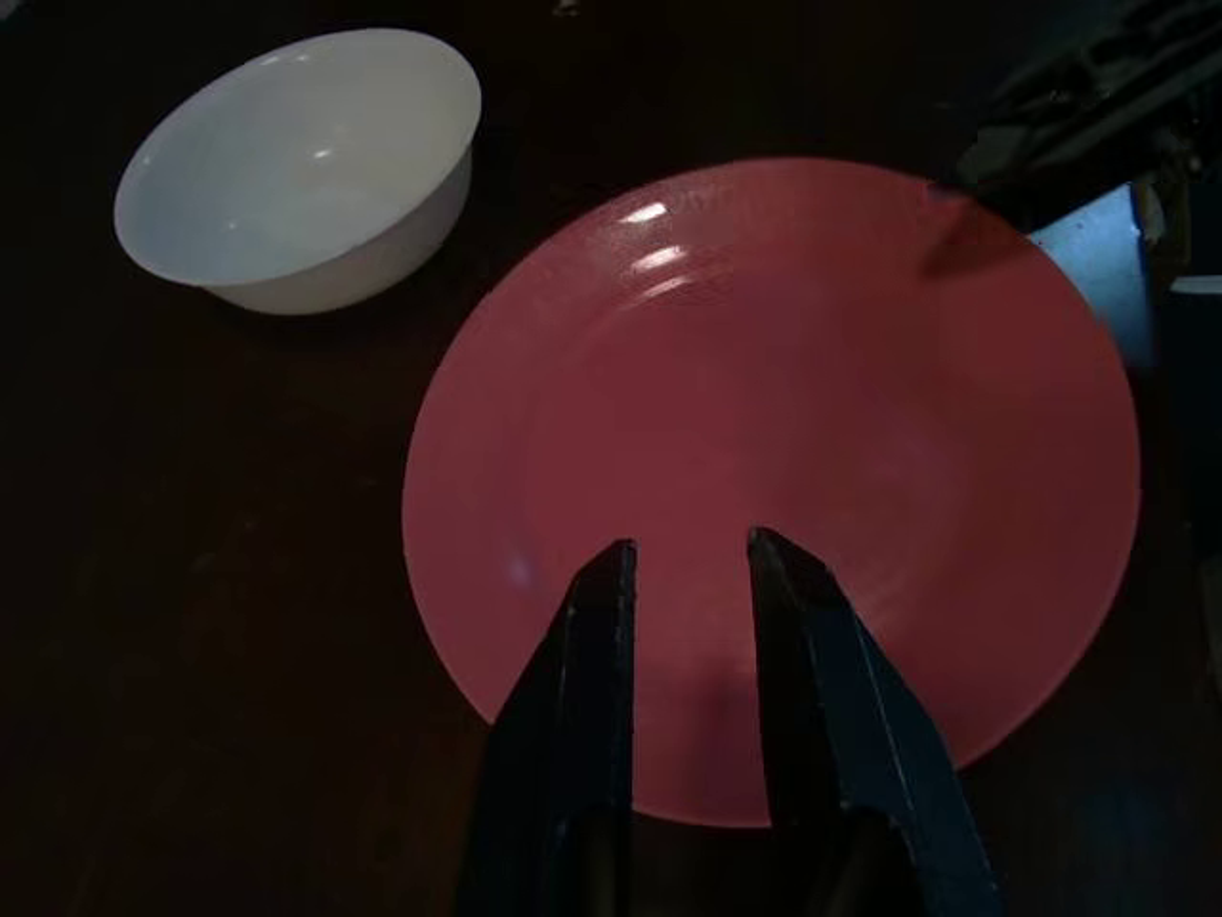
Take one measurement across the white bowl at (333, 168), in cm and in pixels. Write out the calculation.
Actual size ≈ 14.9 cm
Edge pixels: (131, 255), (480, 105)
Apparent size = sqrt((480 - 131)^2 + (255 - 105)^2) = 380 px
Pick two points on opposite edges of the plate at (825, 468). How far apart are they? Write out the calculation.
Actual size ≈ 20.5 cm
Edge pixels: (415, 592), (1124, 378)
Apparent size = sqrt((1124 - 415)^2 + (592 - 378)^2) = 741 px
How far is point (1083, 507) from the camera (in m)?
0.201
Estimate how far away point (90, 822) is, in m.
0.245
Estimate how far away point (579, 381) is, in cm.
27.3
